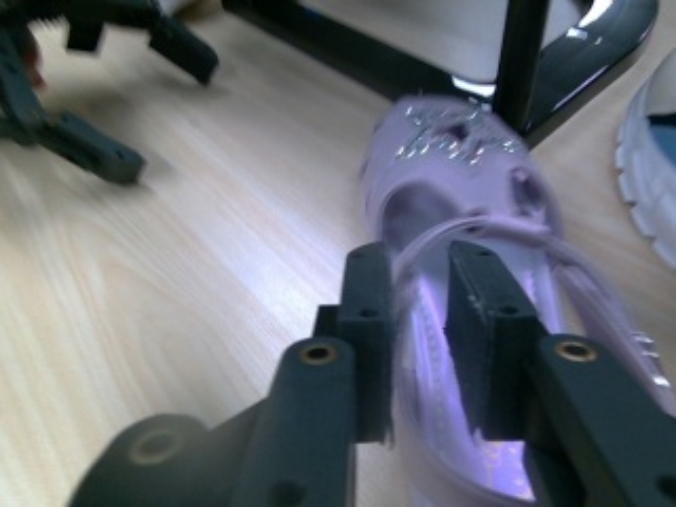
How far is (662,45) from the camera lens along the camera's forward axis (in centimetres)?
25.1

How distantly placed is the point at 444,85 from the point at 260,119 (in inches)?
4.03

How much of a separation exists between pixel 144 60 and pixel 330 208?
20.0 cm

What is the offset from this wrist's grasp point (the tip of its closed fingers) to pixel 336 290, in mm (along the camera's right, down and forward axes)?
(-19, 8, 72)

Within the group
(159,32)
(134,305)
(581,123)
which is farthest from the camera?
(159,32)

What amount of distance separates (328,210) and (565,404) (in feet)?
0.531

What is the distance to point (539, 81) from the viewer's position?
8.92 inches

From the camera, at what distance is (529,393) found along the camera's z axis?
7.2cm

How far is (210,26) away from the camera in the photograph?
33.7 centimetres

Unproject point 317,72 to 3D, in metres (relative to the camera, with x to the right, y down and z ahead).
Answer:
(-0.012, -0.110, 0.281)

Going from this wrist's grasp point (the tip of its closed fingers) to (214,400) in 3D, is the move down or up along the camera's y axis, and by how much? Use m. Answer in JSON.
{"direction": "down", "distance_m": 0.045}

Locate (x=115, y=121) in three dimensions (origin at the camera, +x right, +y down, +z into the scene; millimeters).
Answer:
(-130, -78, 280)

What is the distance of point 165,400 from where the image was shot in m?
0.166

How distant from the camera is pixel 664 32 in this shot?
0.847ft

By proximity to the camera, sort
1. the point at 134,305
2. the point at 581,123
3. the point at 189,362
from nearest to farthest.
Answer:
the point at 189,362 → the point at 134,305 → the point at 581,123

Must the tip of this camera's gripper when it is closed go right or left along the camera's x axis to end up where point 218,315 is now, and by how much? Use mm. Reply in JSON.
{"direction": "left", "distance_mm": 65}

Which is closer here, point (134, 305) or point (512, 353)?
point (512, 353)

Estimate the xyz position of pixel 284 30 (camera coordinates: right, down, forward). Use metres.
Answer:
(-0.034, -0.145, 0.301)

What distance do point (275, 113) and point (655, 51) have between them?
0.222 m

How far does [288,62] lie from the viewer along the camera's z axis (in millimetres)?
293

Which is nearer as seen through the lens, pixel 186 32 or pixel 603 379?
pixel 603 379

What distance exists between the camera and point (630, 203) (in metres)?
0.185

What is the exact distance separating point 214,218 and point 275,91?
0.327 ft

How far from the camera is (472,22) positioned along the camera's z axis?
0.293 m

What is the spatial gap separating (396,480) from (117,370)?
110mm

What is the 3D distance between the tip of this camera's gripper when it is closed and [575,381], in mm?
54

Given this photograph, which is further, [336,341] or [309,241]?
[309,241]
